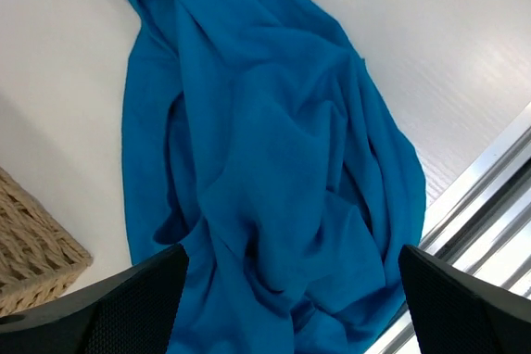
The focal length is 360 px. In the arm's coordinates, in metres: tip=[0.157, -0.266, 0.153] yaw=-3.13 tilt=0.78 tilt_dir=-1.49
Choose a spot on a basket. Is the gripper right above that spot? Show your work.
Basket: pixel (42, 259)
Spot straight below the gripper: (300, 233)
Gap right in the image ≈ -0.200 m
Gap up in the image ≈ -0.033 m
Image right, in the arm's axes = (cos(yaw), sin(yaw)) = (cos(-3.13), sin(-3.13)) = (-1.000, -0.012)
Image up, in the arm's axes = (-sin(yaw), cos(yaw)) = (0.012, -1.000)
Move = gap right * image right + gap up * image up = -0.200 * (-1.000, -0.012) + (-0.033) * (0.012, -1.000) = (0.200, 0.035) m
Goal = tip + move = (0.157, -0.266) + (0.200, 0.035) = (0.357, -0.231) m
Length of the move = sqrt(0.200^2 + 0.035^2) = 0.203 m
Lined up (within 0.02 m)? 0.203 >= 0.02, so no
